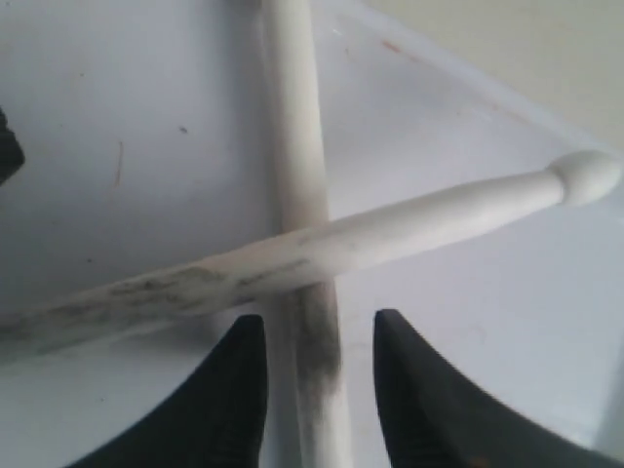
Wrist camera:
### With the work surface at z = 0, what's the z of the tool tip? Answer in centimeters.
2.4 centimetres

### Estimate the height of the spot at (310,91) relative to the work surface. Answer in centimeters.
2.0 centimetres

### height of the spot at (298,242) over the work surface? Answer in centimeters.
3.1 centimetres

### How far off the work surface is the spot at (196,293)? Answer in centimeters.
2.8 centimetres

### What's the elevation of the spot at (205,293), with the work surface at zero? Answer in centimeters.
2.8 centimetres

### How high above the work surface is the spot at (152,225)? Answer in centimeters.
0.0 centimetres

